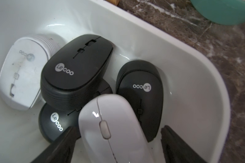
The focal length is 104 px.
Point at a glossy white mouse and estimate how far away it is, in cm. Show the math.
Pixel: (109, 108)
Endpoints: (84, 145), (140, 125)
Apparent span = sqrt((140 - 84)^2 + (145 - 125)^2) = 59 px
True span ≈ 5.6 cm
Depth = focal length * true span / apparent span = 104 * 5.6 / 59 = 9.9 cm
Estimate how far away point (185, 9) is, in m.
0.165
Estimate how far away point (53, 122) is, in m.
0.114
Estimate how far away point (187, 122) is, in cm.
11.6
